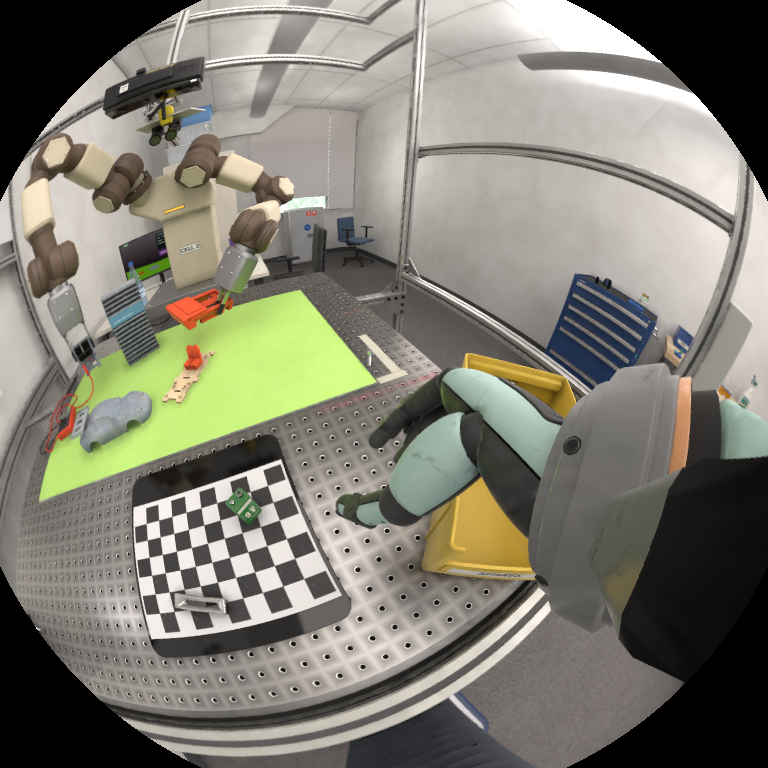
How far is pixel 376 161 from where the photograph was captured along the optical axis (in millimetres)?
3287

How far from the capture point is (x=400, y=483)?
0.08m

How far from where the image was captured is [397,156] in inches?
112.11

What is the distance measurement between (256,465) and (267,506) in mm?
64

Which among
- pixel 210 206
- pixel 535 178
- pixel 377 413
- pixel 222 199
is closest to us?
pixel 377 413

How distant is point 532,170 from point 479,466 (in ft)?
9.20

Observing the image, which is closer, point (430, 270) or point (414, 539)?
point (414, 539)

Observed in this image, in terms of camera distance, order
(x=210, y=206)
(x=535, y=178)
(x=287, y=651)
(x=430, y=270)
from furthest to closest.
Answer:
(x=430, y=270)
(x=535, y=178)
(x=210, y=206)
(x=287, y=651)

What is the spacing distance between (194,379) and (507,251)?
2.76 metres

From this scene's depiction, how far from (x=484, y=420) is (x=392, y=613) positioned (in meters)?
0.25

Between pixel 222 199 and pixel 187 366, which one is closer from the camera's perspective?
pixel 187 366

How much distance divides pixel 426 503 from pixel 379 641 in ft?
0.75

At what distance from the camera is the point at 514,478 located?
0.05 m

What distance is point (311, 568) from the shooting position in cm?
21.2

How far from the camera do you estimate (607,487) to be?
2.6 centimetres

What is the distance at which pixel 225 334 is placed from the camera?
0.55 meters

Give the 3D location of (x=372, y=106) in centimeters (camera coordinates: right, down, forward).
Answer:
(-20.6, -498.2, 264.1)

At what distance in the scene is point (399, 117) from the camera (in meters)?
2.38

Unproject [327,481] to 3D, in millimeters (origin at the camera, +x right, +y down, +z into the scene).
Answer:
(-71, 123, 301)

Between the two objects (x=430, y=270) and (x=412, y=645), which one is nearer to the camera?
(x=412, y=645)

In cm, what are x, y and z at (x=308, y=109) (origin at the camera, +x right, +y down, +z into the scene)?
(-137.3, -499.3, 256.5)

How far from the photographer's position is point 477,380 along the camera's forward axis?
0.300 ft

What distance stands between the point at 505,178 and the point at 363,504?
295.8 centimetres
